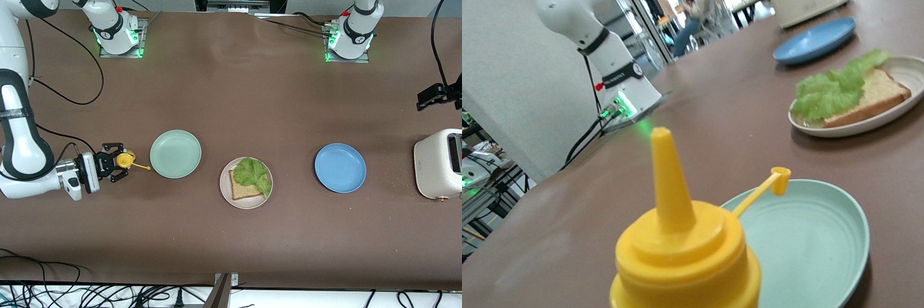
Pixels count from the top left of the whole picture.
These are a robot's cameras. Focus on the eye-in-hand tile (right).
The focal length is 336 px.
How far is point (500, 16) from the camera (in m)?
1.087
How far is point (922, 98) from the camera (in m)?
0.433
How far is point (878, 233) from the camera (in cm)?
29.7
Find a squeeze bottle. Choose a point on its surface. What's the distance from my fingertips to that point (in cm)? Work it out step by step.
Where the fingertips would meet: pixel (711, 303), depth ≈ 16.4 cm
Squeeze bottle: pixel (683, 301), depth ≈ 8.8 cm
Forward = object depth - fingertip depth = 8.8 - 16.4 = -7.6 cm
Right of the fingertips ≈ -0.2 cm
Down from the fingertips ≈ -2.8 cm
Total distance = √(forward² + right² + down²) = √((-7.6)² + (-0.2)² + (-2.8)²) = 8.1 cm
